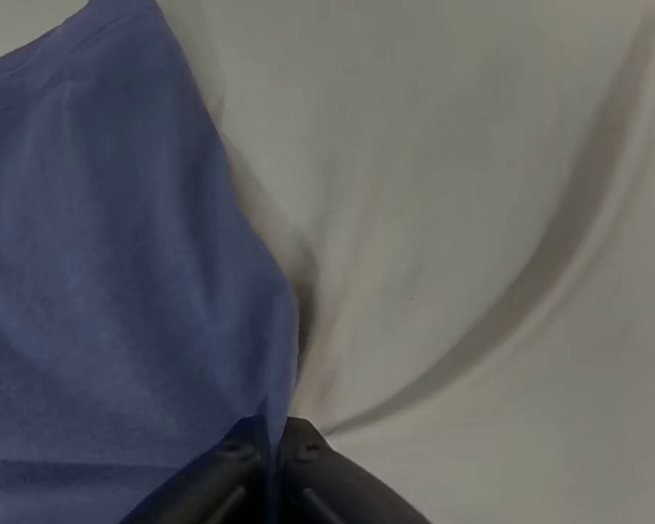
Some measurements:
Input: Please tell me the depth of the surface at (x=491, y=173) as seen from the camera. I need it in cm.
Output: 12.6 centimetres
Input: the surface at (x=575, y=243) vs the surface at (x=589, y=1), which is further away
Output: the surface at (x=589, y=1)
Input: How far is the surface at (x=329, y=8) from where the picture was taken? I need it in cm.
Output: 13.0 centimetres
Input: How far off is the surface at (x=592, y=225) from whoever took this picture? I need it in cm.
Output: 13.2 centimetres
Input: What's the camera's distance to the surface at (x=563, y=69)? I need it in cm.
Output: 14.8 centimetres
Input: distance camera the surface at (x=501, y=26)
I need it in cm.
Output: 14.6 centimetres
